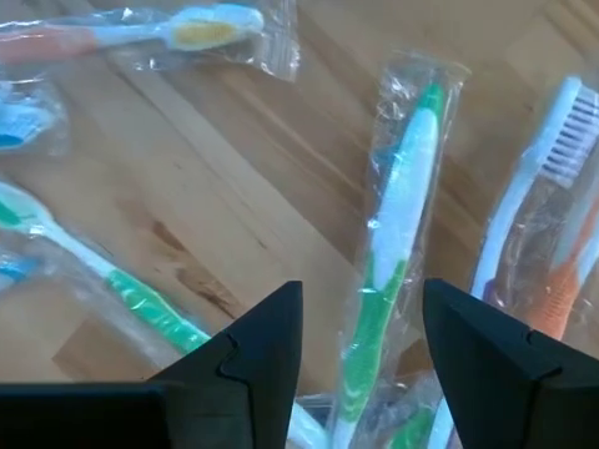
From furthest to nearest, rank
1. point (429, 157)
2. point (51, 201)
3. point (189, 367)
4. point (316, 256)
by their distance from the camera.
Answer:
point (51, 201), point (316, 256), point (429, 157), point (189, 367)

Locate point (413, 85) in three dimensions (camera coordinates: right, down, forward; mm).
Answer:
(39, -47, 133)

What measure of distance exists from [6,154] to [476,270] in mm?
186

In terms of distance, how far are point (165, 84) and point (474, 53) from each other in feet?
0.359

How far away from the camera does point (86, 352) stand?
0.180 m

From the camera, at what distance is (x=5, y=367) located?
19.2 cm

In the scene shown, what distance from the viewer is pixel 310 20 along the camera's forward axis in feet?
0.451

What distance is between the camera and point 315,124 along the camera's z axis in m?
0.143

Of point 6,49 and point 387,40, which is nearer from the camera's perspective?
point 387,40

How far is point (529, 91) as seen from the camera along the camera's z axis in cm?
12.5

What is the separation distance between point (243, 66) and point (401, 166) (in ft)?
0.220

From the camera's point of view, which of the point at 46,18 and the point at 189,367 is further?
the point at 46,18

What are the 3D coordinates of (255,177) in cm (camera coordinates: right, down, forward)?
(-1.6, -1.7, 15.0)

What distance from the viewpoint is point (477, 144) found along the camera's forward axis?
13.1 cm

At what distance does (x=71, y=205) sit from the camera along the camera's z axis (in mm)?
169

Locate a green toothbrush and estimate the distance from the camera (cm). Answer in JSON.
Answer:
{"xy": [396, 237], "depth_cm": 12.5}

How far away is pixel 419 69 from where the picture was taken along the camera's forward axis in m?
0.132
